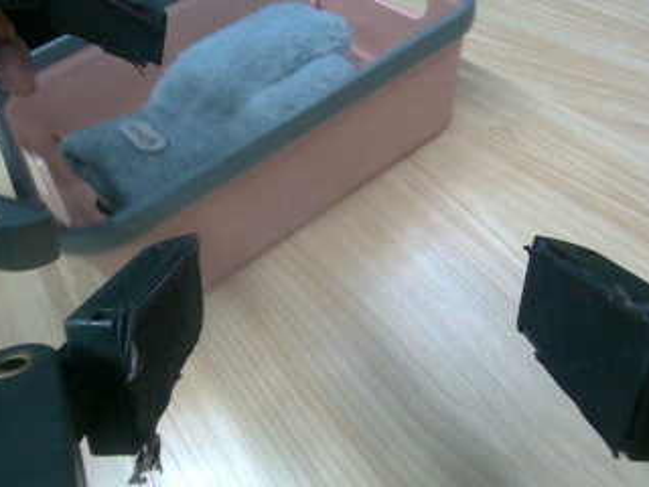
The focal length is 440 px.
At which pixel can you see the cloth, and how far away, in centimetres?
(234, 82), 26.3 centimetres
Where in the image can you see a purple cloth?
No purple cloth in view
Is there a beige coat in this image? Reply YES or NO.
NO
